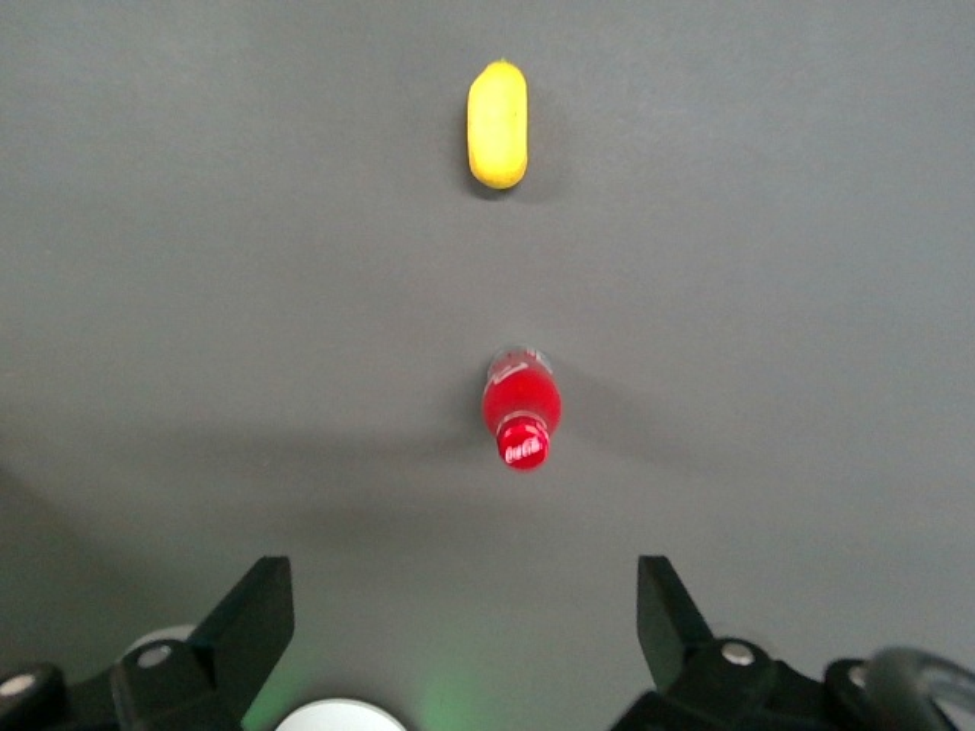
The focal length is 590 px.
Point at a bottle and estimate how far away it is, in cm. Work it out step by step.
Location: (523, 402)
Edges: (483, 408), (559, 408)
Span in the image = 559 - 483 = 76 px
Real span ≈ 4.7 cm
Depth = focal length · real span / span in the image = 590 · 4.7 / 76 = 36.5 cm
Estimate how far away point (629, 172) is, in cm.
45.8
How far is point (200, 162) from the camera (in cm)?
45.6
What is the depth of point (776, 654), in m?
0.538
